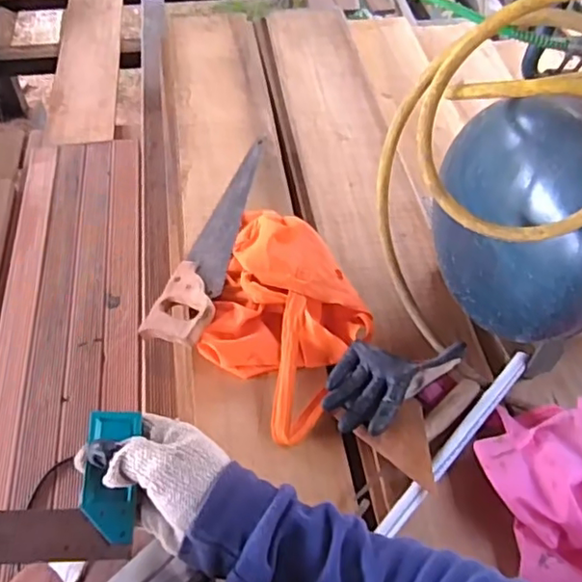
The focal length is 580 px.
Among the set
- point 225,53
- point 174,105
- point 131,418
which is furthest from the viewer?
point 225,53

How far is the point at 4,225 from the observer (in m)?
1.374

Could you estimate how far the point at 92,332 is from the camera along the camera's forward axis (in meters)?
1.181

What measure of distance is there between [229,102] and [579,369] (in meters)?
0.819

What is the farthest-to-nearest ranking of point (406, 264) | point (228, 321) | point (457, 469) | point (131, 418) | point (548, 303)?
point (406, 264) > point (228, 321) > point (457, 469) > point (548, 303) > point (131, 418)

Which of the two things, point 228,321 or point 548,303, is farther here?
point 228,321

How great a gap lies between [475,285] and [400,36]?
3.115 ft

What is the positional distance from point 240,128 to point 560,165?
685mm

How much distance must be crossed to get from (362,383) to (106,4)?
6.514 ft

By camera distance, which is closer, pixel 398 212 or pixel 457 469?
pixel 457 469

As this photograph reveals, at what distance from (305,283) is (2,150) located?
3.823 feet

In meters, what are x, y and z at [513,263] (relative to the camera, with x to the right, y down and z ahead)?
(0.244, -0.030, 0.639)

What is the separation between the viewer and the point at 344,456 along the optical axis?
2.431 ft

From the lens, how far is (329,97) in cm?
119.9

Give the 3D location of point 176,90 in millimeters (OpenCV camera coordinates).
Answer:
(-237, -416, 1204)

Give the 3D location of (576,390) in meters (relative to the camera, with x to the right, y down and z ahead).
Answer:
(0.395, 0.138, 0.803)

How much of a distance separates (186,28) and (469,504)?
1176mm

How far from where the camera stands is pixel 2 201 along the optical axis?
1.426 m

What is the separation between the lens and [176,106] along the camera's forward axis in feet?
3.832

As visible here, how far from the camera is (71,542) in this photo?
0.427 metres

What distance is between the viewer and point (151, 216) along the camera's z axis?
1.220 meters

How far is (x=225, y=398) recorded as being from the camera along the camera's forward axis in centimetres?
78.0

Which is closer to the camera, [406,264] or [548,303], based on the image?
[548,303]
